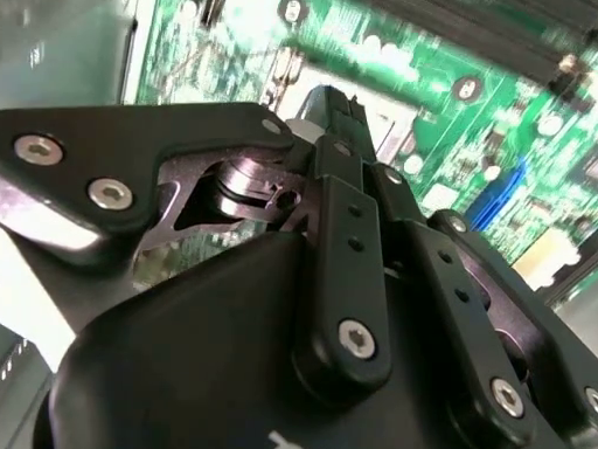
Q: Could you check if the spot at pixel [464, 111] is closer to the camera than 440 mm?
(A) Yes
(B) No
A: A
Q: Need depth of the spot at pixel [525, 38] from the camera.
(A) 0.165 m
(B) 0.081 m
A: A
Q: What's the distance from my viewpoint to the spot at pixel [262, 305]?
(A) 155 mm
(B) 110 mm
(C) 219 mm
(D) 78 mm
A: D
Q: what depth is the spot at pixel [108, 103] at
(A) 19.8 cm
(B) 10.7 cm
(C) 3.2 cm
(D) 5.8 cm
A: A
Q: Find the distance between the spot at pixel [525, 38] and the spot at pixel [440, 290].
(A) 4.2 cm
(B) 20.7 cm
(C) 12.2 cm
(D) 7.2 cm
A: C
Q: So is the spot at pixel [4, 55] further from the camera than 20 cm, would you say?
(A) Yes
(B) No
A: B
